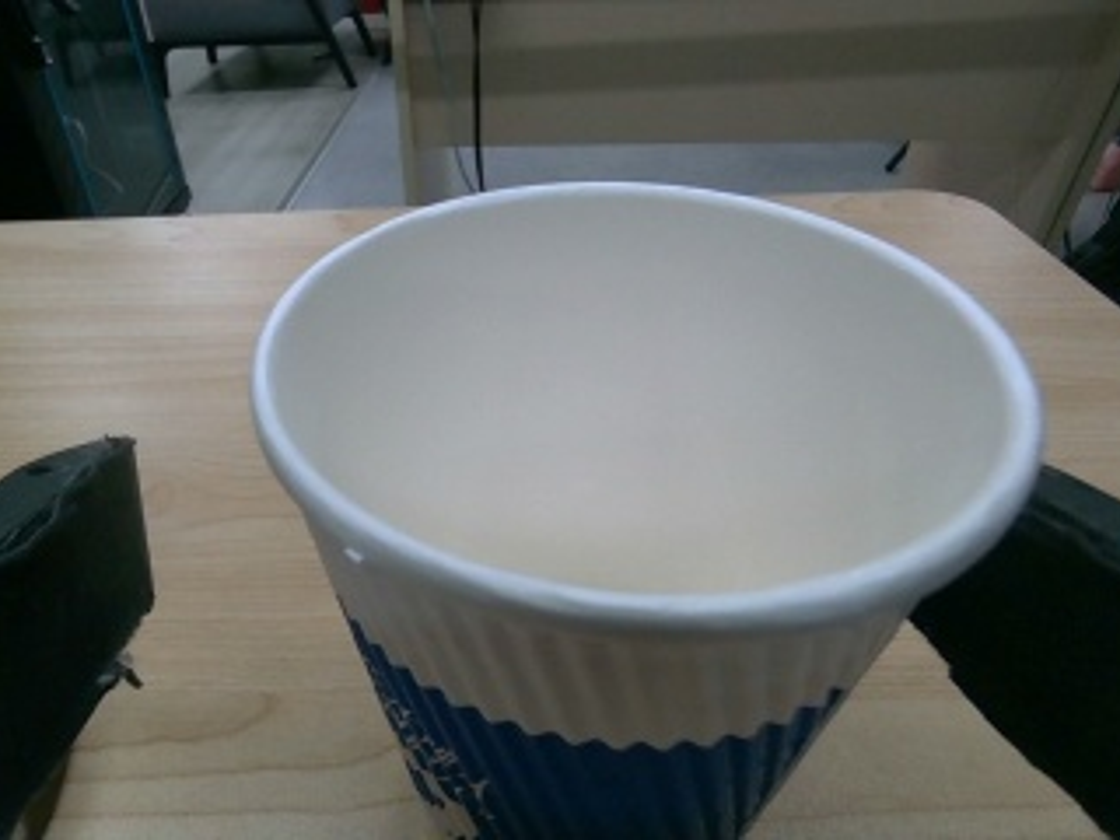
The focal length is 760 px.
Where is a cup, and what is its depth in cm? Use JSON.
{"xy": [645, 526], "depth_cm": 12.3}
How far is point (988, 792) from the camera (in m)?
0.130
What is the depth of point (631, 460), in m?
0.127
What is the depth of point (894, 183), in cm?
204.1
